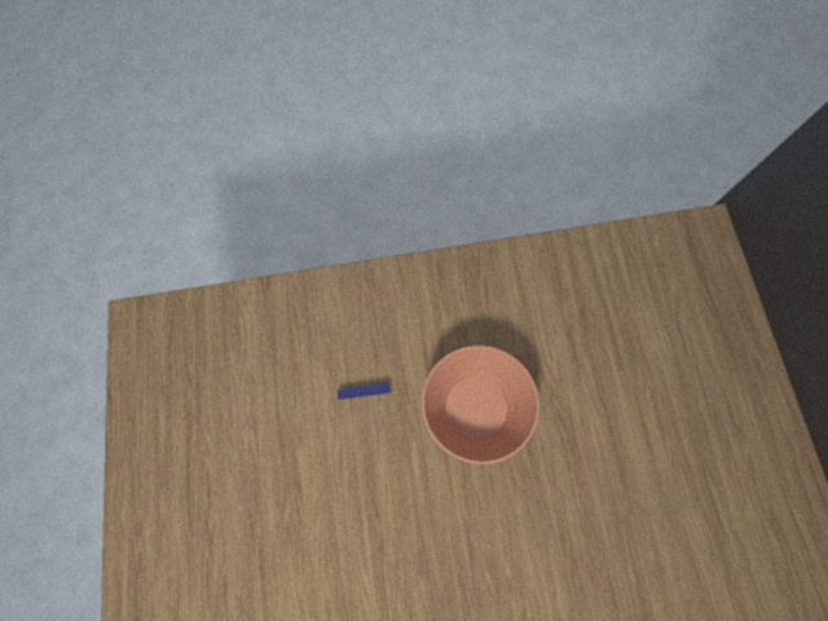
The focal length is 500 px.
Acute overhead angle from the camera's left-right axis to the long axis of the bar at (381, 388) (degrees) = 7 deg
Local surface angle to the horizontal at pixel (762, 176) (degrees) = 90 deg
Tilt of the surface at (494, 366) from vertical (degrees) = 25 deg
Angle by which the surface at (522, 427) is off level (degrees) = 67 deg
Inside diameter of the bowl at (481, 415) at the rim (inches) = 5 inches
